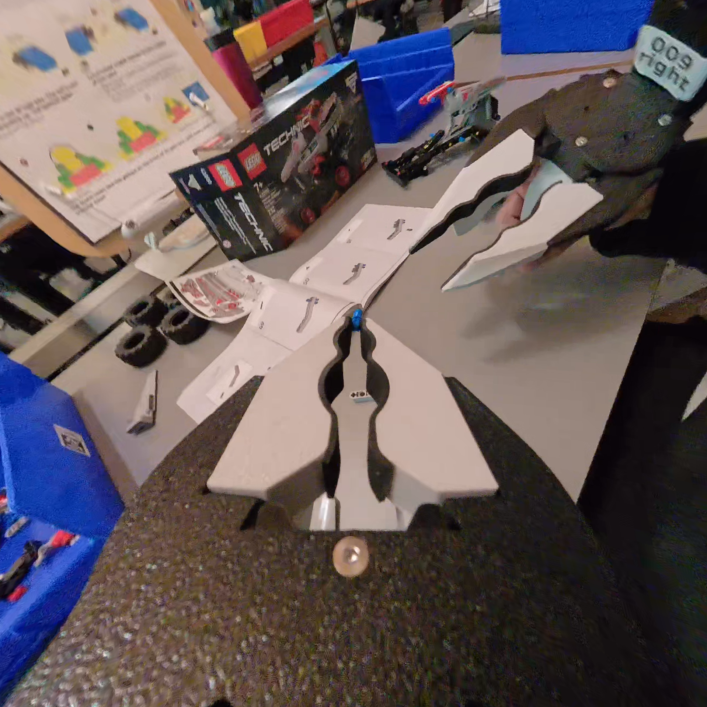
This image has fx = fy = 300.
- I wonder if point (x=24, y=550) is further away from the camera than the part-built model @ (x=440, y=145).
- No
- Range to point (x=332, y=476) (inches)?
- That's 3.1 inches.
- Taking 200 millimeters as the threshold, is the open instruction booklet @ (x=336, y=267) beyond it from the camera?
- Yes
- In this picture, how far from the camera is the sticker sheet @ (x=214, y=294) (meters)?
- 0.401 meters from the camera.
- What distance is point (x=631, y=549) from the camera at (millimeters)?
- 191 millimeters.
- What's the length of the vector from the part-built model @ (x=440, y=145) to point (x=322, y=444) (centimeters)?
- Close to 52.2 centimeters.
